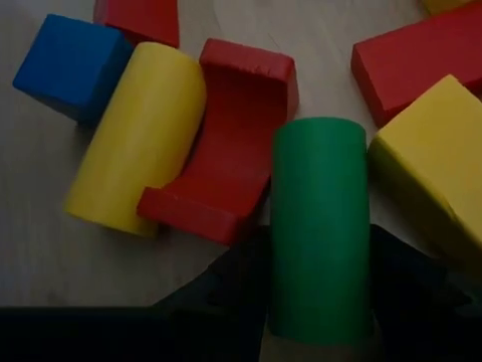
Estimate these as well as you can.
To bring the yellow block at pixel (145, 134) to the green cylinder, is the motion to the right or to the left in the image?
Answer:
Right.
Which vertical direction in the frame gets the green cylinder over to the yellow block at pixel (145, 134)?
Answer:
Up.
